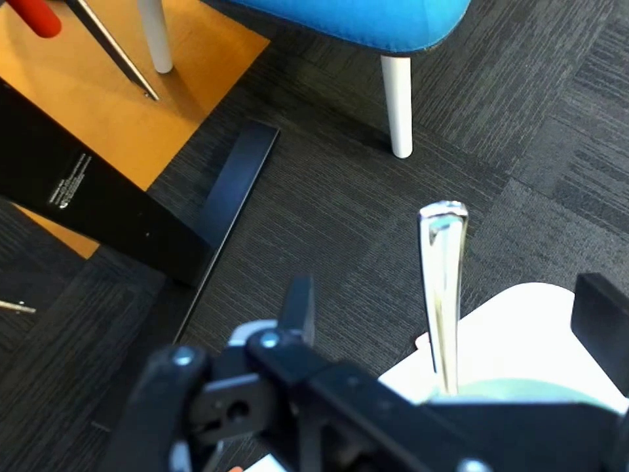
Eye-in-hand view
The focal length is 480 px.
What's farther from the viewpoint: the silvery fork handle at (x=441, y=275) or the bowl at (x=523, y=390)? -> The bowl.
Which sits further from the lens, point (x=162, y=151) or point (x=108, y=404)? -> Point (x=162, y=151).
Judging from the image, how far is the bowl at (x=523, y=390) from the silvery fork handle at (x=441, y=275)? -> Approximately 3.0 inches.
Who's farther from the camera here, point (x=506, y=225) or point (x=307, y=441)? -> Point (x=506, y=225).
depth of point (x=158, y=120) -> Approximately 43.1 inches.
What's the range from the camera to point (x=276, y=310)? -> Approximately 37.2 inches.
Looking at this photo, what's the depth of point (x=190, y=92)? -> Approximately 43.6 inches.
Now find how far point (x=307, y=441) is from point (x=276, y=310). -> Approximately 33.7 inches.
